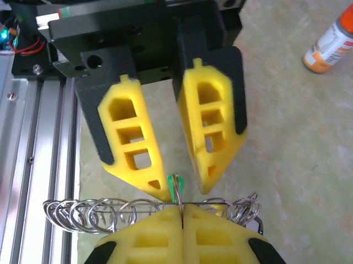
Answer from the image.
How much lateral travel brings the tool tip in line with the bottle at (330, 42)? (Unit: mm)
right by 253 millimetres

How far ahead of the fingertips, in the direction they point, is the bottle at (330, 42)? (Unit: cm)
approximately 31.9 centimetres

